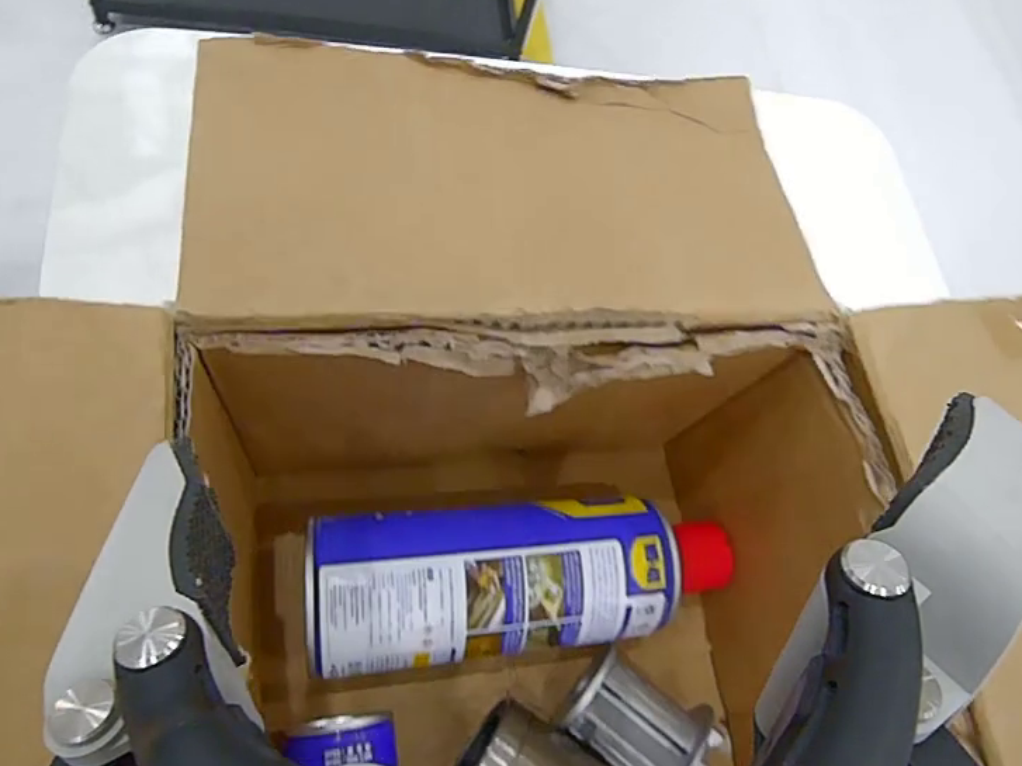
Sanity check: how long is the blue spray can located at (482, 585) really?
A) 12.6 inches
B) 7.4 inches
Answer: B
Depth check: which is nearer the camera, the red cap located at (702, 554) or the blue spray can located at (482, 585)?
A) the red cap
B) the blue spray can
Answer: B
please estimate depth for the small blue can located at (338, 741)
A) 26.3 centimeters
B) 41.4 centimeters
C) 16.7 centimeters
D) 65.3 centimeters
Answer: A
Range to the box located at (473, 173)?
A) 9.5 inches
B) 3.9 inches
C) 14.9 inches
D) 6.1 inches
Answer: A
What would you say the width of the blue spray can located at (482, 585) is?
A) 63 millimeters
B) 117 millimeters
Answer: A
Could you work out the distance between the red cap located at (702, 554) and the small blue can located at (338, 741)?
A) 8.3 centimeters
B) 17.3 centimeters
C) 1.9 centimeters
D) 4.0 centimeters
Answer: B
